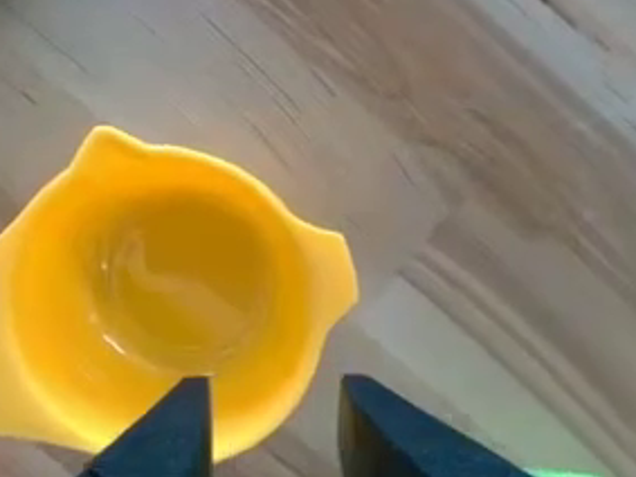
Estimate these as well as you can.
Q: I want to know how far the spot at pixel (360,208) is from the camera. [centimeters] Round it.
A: Approximately 19 centimeters.
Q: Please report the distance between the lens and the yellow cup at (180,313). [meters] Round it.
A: Approximately 0.19 meters.
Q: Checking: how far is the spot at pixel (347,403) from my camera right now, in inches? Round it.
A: Approximately 4 inches.
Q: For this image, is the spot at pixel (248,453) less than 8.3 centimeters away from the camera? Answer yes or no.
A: No.
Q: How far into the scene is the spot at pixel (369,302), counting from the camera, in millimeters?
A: Approximately 196 millimeters.
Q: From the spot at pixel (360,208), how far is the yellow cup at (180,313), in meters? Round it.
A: Approximately 0.06 meters.
